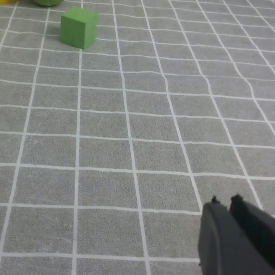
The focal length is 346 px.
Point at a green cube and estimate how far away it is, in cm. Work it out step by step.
Pixel: (79, 28)
Edges: (60, 26), (96, 29)
Span in pixels = sqrt((96 - 60)**2 + (29 - 26)**2) = 36 px
Actual span ~ 4.5 cm
Depth = focal length * actual span / span in pixels = 346 * 4.5 / 36 = 43.2 cm
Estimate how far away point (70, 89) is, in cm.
36.7
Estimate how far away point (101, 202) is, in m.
0.261
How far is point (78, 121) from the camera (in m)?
0.329
